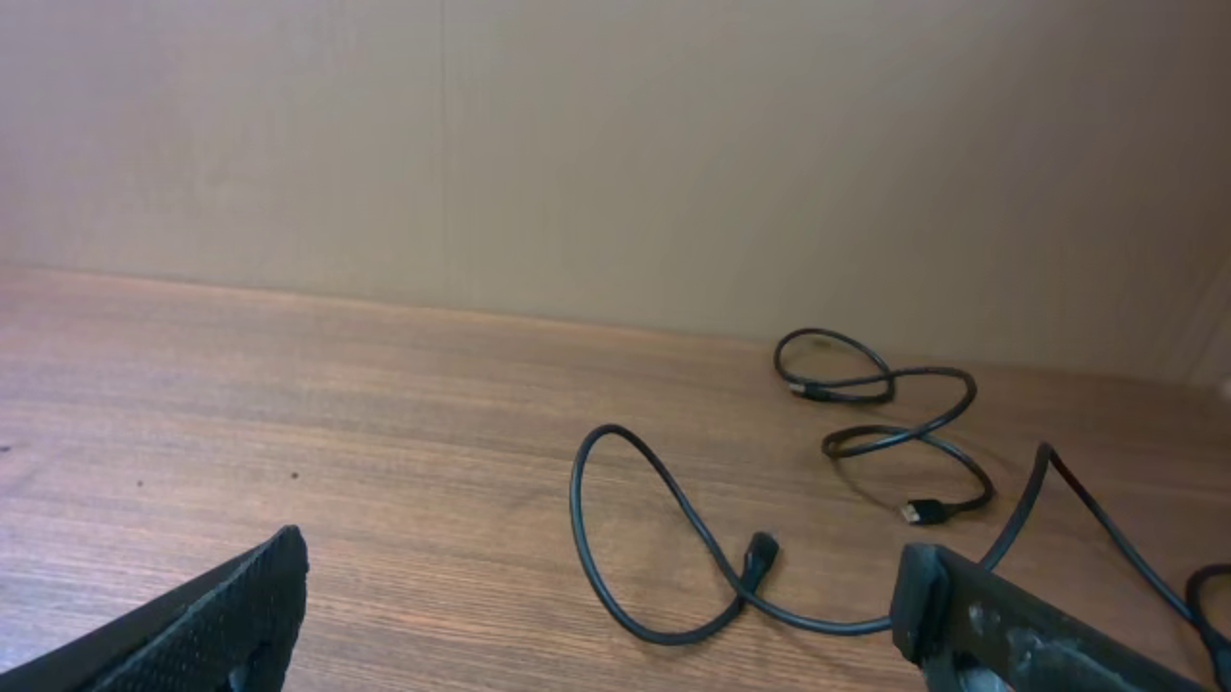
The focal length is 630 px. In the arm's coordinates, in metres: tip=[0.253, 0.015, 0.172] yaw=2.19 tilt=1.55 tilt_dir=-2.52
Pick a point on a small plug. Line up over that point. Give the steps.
Small plug: at (926, 512)
Going straight down, the gripper lands: below the picture
Gap right in the picture ≈ 0.209 m
Gap up in the picture ≈ 0.239 m
Picture right, in the arm's axes = (cos(yaw), sin(yaw)) = (cos(2.19), sin(2.19)) = (-0.580, 0.814)
Picture up, in the arm's axes = (-sin(yaw), cos(yaw)) = (-0.814, -0.580)
Move = gap right × picture right + gap up × picture up = 0.209 × (-0.580, 0.814) + 0.239 × (-0.814, -0.580) = (-0.316, 0.032) m
Goal = tip + move = (0.253, 0.015) + (-0.316, 0.032) = (-0.063, 0.047) m
Distance to move = √((-0.316)² + 0.032²) = 0.318 m
Lined up before moving (within 0.02 m)? 0.318 ≥ 0.02, so no
